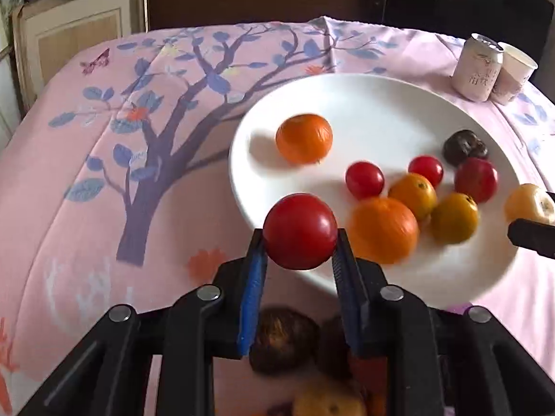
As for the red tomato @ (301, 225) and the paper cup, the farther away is the paper cup.
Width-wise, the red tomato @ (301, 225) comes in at 28 millimetres.
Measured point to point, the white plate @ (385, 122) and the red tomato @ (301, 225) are 224 millimetres apart.
